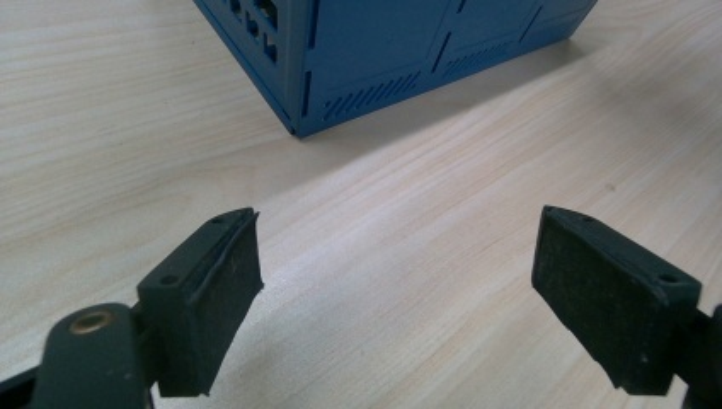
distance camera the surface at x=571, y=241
about 8.2 cm

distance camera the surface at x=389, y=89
about 19.1 cm

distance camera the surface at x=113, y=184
about 14.9 cm

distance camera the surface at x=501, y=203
about 18.7 cm

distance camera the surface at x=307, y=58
about 14.4 cm

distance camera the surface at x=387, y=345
about 13.9 cm

